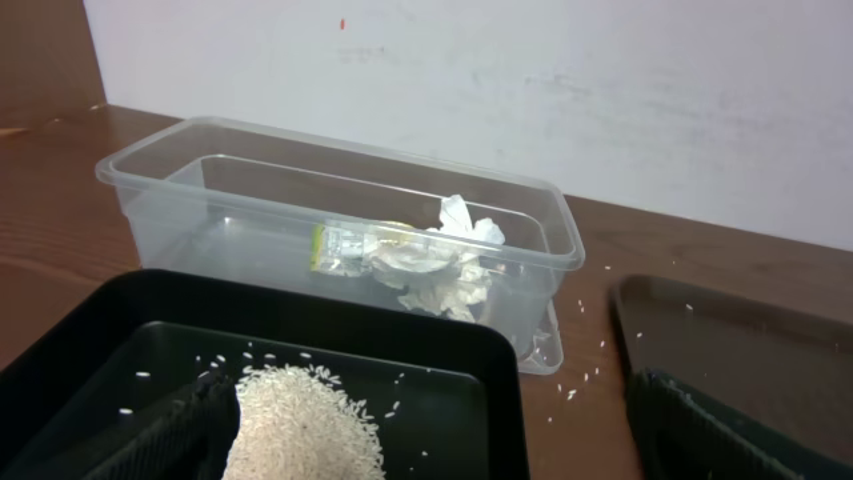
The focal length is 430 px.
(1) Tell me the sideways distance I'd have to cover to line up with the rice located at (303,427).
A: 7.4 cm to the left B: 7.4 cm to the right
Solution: A: 7.4 cm to the left
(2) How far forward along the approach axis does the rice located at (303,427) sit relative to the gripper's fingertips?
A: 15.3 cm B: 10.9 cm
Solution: B: 10.9 cm
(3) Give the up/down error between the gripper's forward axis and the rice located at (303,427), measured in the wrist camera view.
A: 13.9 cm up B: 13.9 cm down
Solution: B: 13.9 cm down
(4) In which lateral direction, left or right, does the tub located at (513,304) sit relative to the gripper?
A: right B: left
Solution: A: right
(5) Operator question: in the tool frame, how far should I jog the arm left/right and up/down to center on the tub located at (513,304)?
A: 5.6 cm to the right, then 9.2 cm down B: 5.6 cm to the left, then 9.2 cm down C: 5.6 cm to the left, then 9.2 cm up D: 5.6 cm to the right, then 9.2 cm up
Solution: A: 5.6 cm to the right, then 9.2 cm down
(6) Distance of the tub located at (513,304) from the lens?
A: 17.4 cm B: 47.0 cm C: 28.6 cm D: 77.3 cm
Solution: C: 28.6 cm
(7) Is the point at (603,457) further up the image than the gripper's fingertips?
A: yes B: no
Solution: B: no
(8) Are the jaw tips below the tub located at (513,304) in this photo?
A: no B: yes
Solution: B: yes
